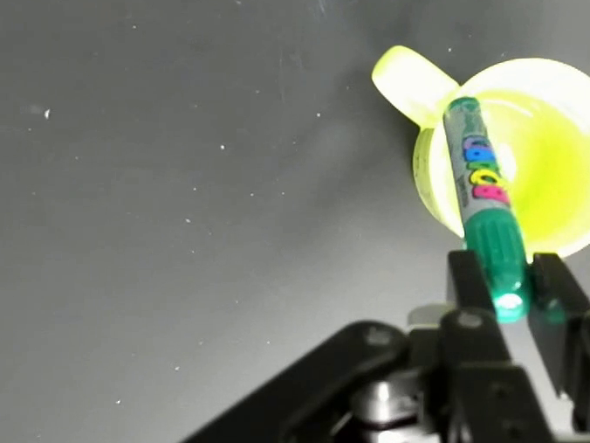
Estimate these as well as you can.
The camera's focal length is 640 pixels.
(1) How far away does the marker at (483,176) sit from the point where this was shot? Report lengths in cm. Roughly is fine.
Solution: 19
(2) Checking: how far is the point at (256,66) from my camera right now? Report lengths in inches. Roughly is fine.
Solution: 14
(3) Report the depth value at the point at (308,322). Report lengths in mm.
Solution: 374
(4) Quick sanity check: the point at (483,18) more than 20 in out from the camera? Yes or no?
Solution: No
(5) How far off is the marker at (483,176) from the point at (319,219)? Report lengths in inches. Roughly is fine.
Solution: 7
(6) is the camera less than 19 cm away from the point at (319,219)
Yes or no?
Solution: No
